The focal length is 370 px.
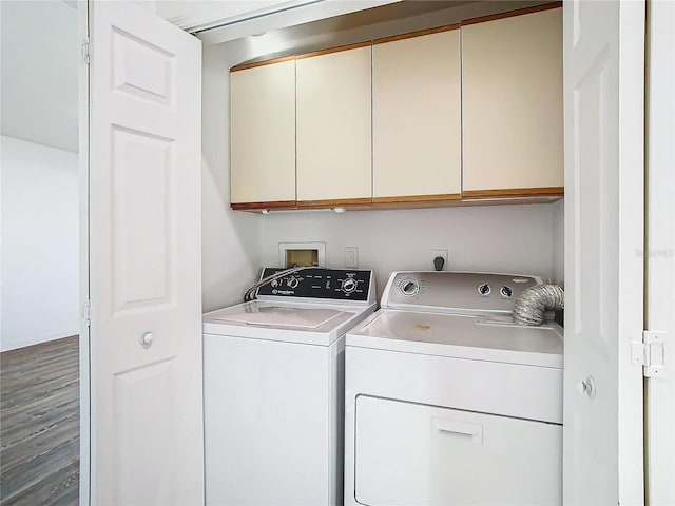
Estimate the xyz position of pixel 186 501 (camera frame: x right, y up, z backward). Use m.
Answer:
(-0.63, -1.04, -1.54)

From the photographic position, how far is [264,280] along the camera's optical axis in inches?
83.7

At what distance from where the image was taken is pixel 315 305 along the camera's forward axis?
2.00m

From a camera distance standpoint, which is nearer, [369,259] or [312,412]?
[312,412]

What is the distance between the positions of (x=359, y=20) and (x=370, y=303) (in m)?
1.56

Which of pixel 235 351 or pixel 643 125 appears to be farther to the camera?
pixel 235 351

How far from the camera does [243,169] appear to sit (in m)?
2.03

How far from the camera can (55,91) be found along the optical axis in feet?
8.93

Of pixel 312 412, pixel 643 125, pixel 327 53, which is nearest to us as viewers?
pixel 643 125

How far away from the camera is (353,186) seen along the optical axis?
180 cm

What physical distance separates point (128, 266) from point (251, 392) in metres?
0.69

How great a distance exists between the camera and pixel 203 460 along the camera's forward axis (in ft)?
5.32

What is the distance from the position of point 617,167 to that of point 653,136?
7cm

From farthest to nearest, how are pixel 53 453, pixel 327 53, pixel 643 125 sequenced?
pixel 53 453 → pixel 327 53 → pixel 643 125

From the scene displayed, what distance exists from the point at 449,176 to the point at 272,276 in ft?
3.66

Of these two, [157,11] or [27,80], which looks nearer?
[157,11]

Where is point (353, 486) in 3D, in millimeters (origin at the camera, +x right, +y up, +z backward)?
(61, -878, -1380)

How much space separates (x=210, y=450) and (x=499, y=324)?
137 centimetres

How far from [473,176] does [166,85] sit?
4.23 feet

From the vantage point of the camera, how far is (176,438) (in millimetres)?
1489

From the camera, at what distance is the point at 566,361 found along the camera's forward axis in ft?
3.49

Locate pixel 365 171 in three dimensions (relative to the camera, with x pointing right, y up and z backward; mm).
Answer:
(135, 395, -1775)

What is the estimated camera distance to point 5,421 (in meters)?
2.55
